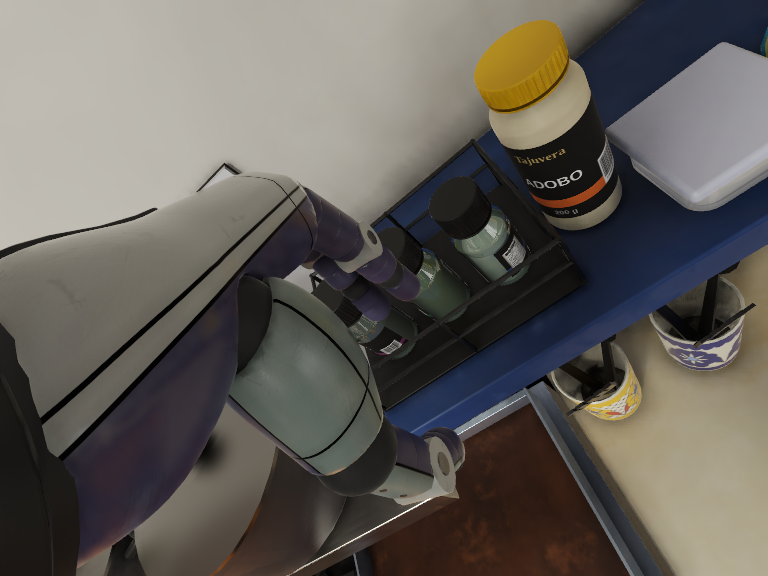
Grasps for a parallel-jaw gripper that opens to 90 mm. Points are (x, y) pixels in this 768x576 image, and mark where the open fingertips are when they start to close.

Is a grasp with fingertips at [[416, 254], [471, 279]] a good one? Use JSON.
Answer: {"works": false, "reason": "misses"}

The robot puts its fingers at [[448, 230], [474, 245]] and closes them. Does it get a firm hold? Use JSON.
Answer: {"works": false, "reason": "finger_hits_object"}

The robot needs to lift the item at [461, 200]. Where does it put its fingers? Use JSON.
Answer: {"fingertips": [[440, 247], [504, 194]]}

